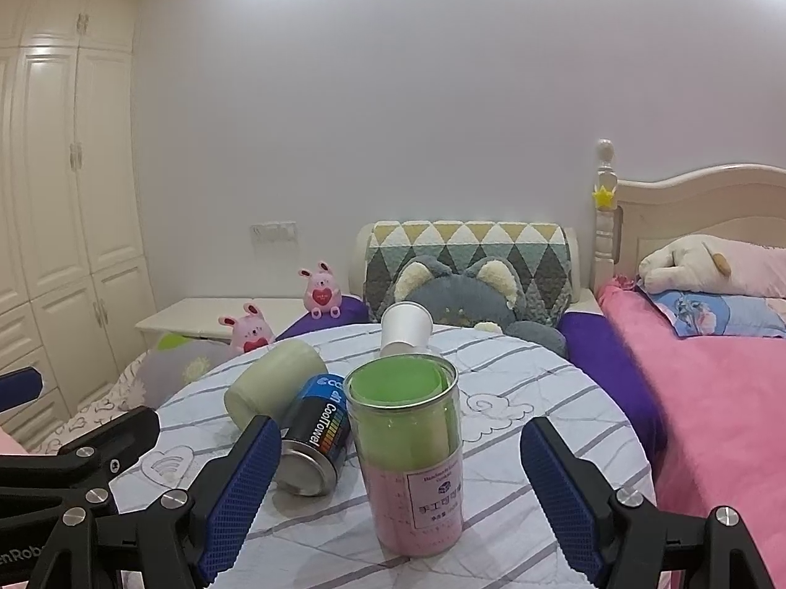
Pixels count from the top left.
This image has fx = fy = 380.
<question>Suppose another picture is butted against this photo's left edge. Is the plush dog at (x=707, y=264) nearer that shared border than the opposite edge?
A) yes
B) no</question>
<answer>B) no</answer>
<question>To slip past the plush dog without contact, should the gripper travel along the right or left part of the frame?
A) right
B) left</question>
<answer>B) left</answer>
